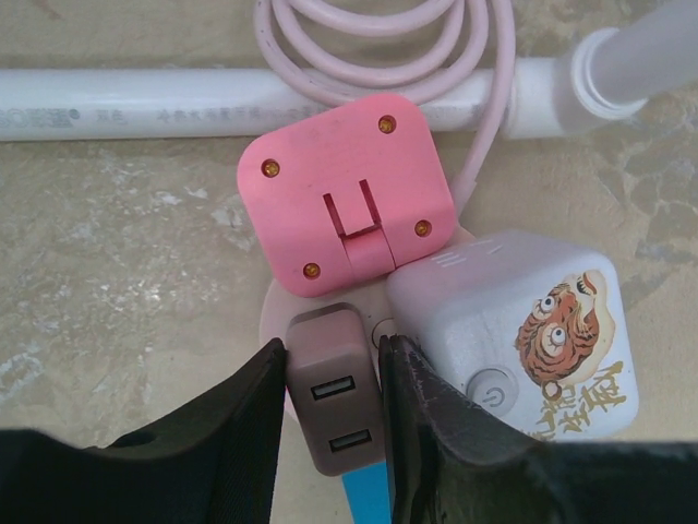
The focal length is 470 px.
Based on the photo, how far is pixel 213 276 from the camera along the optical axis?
8.03 inches

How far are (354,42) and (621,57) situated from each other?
10.6cm

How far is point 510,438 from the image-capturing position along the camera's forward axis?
2.83 inches

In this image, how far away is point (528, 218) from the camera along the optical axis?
21.8 centimetres

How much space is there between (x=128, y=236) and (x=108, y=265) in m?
0.015

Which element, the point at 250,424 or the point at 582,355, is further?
the point at 582,355

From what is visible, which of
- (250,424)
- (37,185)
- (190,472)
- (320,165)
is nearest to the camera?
(190,472)

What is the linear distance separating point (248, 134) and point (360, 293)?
78mm

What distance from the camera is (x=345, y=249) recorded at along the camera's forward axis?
0.155 m

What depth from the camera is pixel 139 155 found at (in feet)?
0.651

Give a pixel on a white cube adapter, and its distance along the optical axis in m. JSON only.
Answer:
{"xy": [520, 329], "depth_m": 0.122}

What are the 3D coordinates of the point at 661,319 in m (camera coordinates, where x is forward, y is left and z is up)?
(0.228, -0.158, -0.029)

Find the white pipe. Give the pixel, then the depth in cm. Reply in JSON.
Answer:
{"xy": [62, 104], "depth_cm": 16.8}

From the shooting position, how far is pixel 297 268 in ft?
0.506

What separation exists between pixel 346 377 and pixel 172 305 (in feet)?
0.340

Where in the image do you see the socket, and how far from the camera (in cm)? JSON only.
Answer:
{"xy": [272, 314], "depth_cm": 18.5}

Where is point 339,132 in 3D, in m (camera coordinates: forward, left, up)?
(0.148, 0.003, 0.041)

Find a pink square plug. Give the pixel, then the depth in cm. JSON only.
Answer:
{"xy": [345, 191], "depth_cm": 15.1}

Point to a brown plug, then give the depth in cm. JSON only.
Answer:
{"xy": [337, 399], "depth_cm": 13.2}

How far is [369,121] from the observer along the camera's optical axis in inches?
5.85

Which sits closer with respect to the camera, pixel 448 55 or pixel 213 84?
pixel 213 84

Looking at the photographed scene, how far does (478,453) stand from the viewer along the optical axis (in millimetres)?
63
